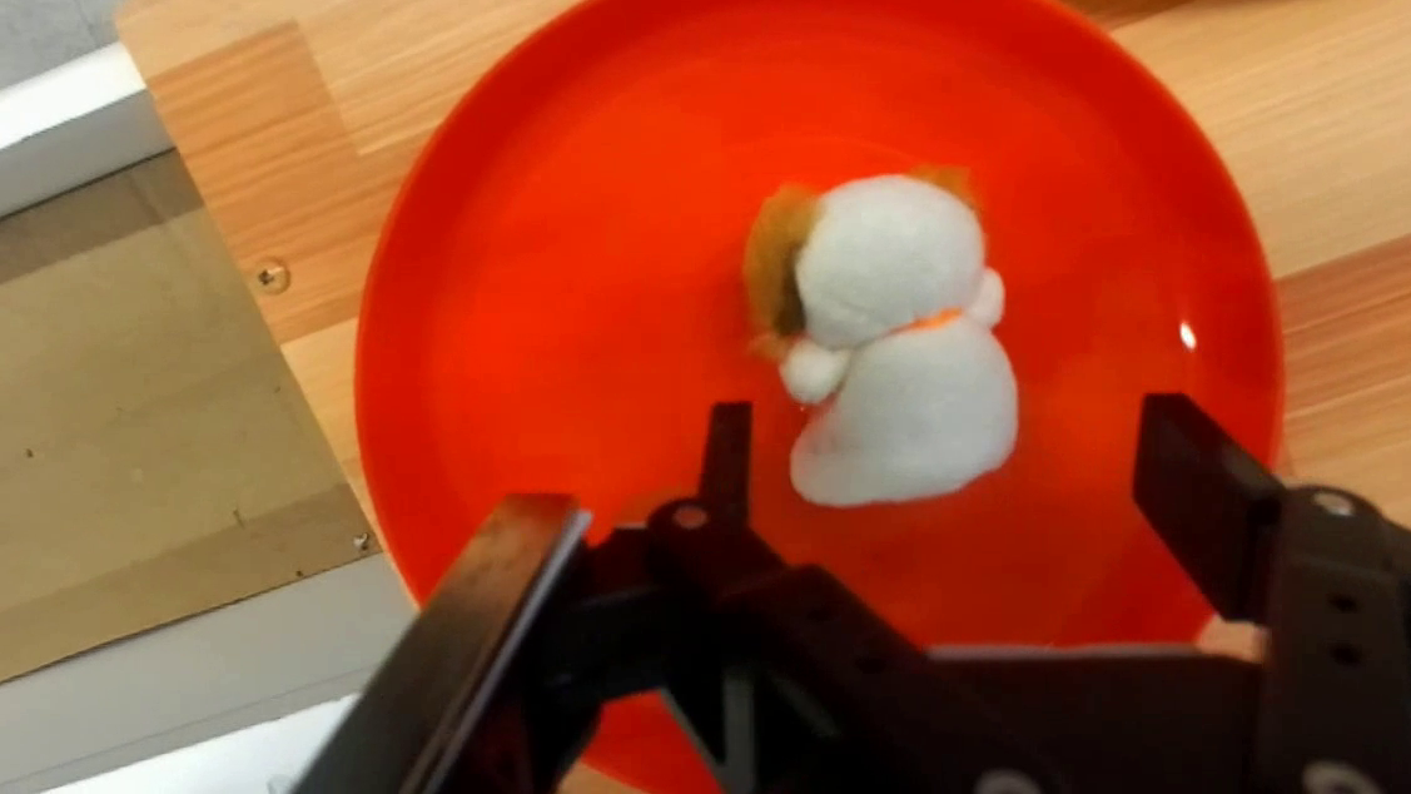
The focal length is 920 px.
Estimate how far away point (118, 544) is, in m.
0.316
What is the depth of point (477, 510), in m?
0.203
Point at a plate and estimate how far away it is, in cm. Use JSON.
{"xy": [587, 229], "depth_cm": 19.5}
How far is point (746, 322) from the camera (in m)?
0.198
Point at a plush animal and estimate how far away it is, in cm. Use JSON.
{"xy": [920, 426], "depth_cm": 17.2}
